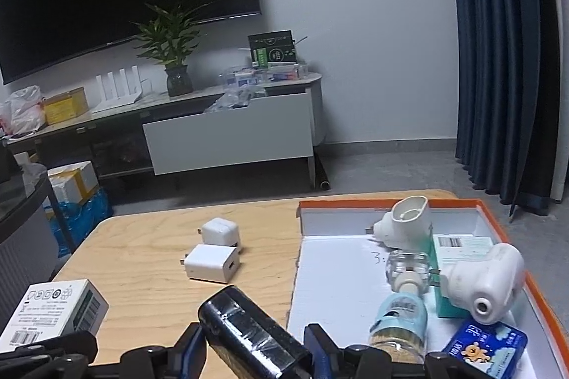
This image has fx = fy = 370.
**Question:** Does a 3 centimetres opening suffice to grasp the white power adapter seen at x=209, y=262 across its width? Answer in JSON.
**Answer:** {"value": false}

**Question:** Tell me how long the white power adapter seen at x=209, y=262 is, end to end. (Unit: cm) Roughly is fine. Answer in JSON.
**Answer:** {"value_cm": 6}

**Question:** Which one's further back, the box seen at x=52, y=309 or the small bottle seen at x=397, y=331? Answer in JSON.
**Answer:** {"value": "small bottle"}

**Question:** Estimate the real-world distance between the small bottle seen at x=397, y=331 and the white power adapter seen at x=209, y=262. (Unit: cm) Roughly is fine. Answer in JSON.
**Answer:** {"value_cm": 22}

